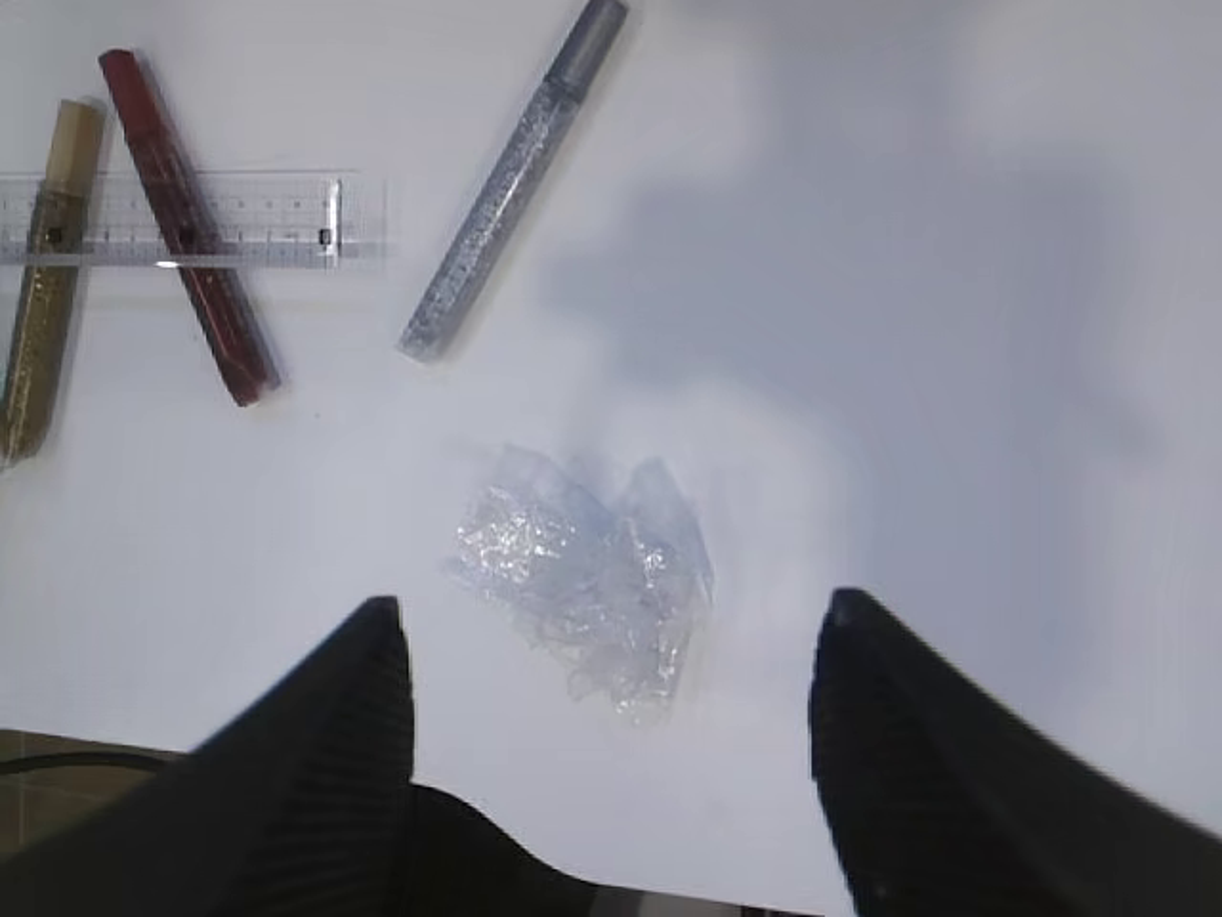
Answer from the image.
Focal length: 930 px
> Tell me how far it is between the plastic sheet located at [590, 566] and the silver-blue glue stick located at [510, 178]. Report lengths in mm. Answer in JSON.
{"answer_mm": 127}
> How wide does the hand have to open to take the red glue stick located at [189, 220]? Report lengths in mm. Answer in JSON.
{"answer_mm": 17}
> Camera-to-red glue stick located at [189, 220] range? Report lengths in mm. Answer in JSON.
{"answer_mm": 321}
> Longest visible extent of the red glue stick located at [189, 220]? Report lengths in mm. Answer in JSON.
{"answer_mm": 128}
